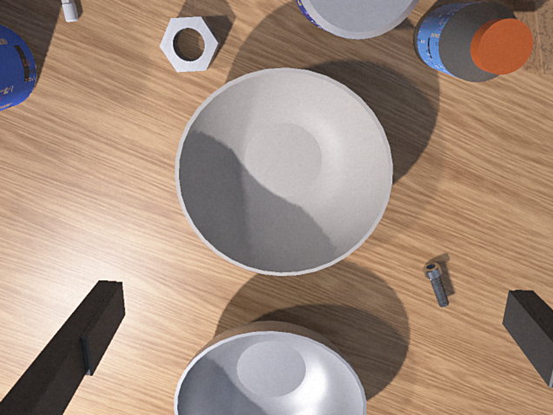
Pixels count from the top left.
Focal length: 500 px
Is the bottle @ <473, 41> nearer to the camera than the spot at <257, 292>, or the other way round?
=> the bottle @ <473, 41>
Is the nut @ <174, 49> nearer to the camera than the bolt @ <436, 283>, or the other way round?
=> the nut
Checking: how far is the bowl @ <283, 171> from my camera right now? Don't use digits.
=> forty-three centimetres
